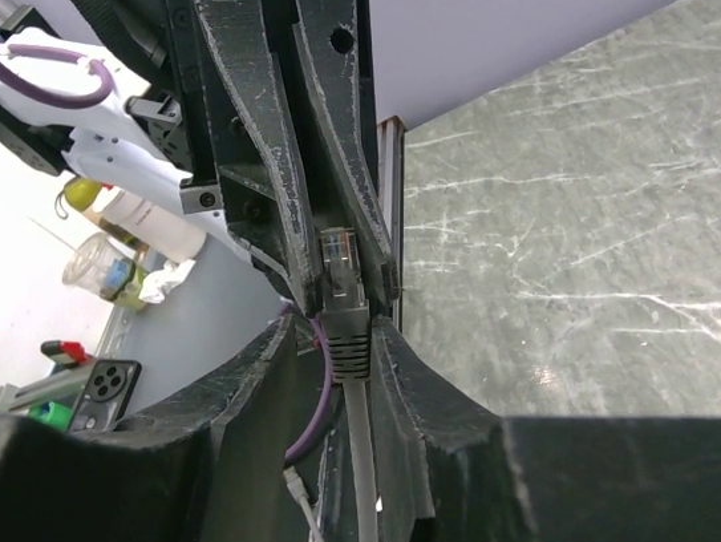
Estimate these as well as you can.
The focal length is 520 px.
Q1. camera to the point at 73,48 distance pls
Roughly is fine. Answer in a sentence.
A1. The camera is 374 millimeters from the point at 73,48.

Q2. camera to the point at 142,51 distance pls
Roughly is fine. Answer in a sentence.
A2. The camera is 240 millimeters from the point at 142,51.

Q3. camera to the point at 626,65 distance pls
Roughly is fine. Answer in a sentence.
A3. The camera is 543 millimeters from the point at 626,65.

Q4. camera to the point at 448,389 distance pls
Roughly is fine. Answer in a sentence.
A4. The camera is 92 millimeters from the point at 448,389.

Q5. camera to the point at 75,165 distance pls
Roughly is fine. Answer in a sentence.
A5. The camera is 469 millimeters from the point at 75,165.

